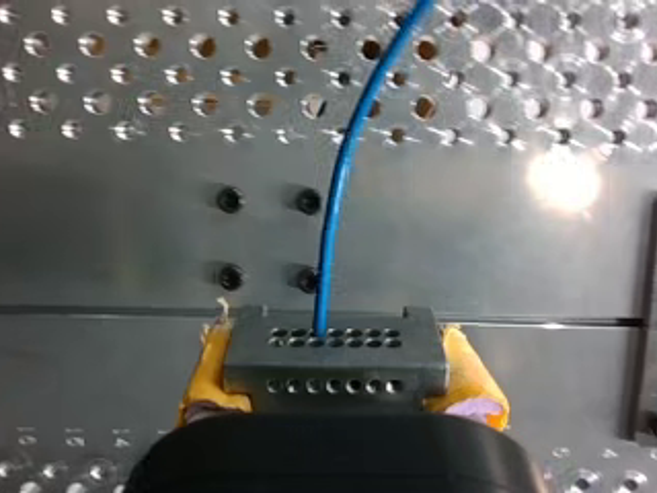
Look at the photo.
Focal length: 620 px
Is it more than 0.25 metres from the camera to the grey connector at (x=333, y=356)? no
How far does point (x=66, y=202) lie from the point of view of this shot? around 0.236 metres
Camera distance of point (x=101, y=442)? around 0.254 metres
Give me the range from the camera to point (x=308, y=280). around 0.239 metres
